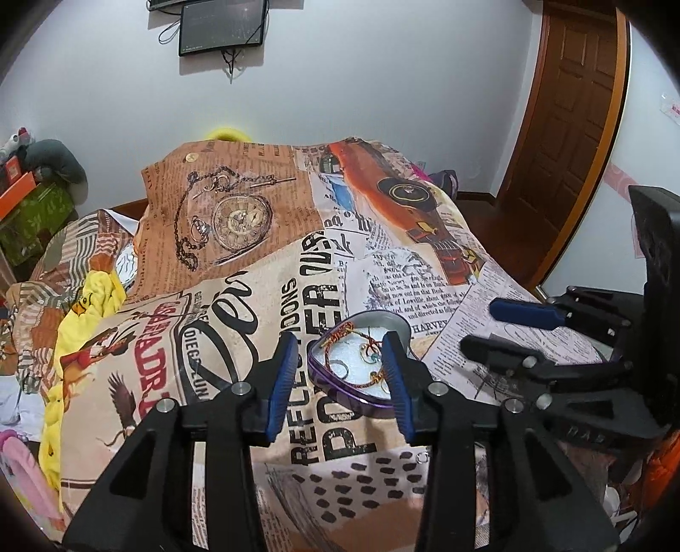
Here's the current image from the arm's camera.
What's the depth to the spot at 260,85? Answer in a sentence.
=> Along the camera's viewing axis, the spot at 260,85 is 99.2 cm out.
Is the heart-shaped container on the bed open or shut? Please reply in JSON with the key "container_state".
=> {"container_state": "open"}
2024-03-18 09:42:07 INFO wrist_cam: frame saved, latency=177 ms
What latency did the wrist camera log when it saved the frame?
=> The logged latency was 177 ms.
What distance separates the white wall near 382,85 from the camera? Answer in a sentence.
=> The camera is separated from the white wall near 382,85 by 116.1 cm.
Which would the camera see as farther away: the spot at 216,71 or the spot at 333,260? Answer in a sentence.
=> Between the spot at 216,71 and the spot at 333,260, the greater distance from the camera belongs to the spot at 216,71.
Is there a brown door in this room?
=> Yes, on the right side.
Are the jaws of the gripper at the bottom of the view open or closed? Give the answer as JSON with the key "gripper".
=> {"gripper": "open"}
